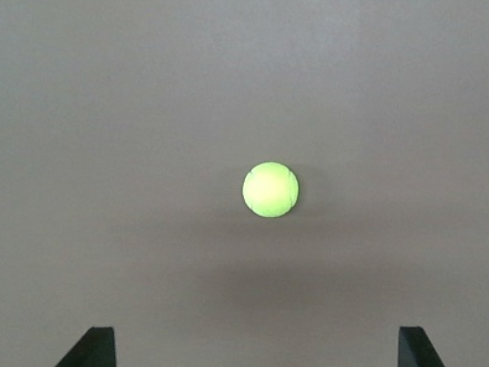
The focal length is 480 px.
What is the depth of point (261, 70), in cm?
59.5
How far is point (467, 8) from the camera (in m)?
0.575
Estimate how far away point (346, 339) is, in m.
0.627
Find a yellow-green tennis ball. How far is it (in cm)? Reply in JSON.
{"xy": [269, 185], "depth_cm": 56.2}
